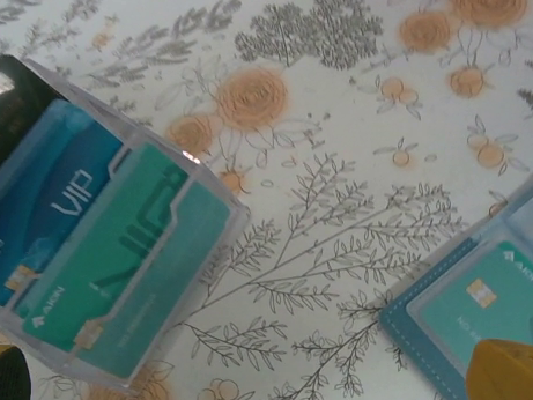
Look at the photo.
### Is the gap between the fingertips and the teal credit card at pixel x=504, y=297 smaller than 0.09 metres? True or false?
False

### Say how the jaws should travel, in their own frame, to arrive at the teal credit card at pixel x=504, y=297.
0.113 metres right, 0.051 metres down, 0.090 metres forward

